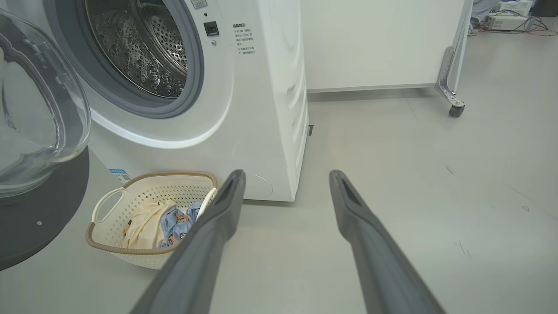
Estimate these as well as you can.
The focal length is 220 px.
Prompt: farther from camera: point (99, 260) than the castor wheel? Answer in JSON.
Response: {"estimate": false}

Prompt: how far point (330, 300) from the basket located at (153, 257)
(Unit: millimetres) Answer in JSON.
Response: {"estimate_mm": 383}

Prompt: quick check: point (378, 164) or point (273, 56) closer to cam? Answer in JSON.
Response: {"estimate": "point (273, 56)"}

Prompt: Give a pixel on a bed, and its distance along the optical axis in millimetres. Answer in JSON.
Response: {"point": null, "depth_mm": null}

